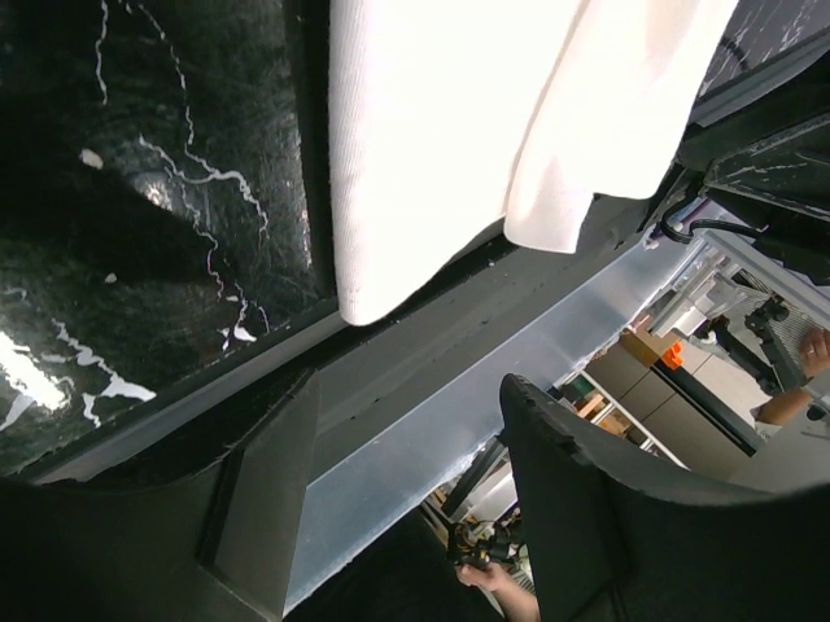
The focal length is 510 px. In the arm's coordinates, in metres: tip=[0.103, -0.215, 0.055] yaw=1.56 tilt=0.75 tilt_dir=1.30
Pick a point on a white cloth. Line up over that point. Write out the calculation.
White cloth: pixel (480, 113)
Going straight down, the gripper lands at: (316, 281)
Gap right in the picture ≈ 0.062 m
Gap up in the picture ≈ 0.040 m
Picture right, in the arm's axes = (cos(yaw), sin(yaw)) = (cos(1.56), sin(1.56)) = (0.011, 1.000)
Picture up, in the arm's axes = (-sin(yaw), cos(yaw)) = (-1.000, 0.011)
Move = gap right · picture right + gap up · picture up = 0.062 · (0.011, 1.000) + 0.040 · (-1.000, 0.011) = (-0.039, 0.062) m
New position = tip + move = (0.103, -0.215) + (-0.039, 0.062) = (0.064, -0.153) m
Distance to move = √((-0.039)² + 0.062²) = 0.073 m
Lined up before moving (within 0.02 m)? 0.073 ≥ 0.02, so no
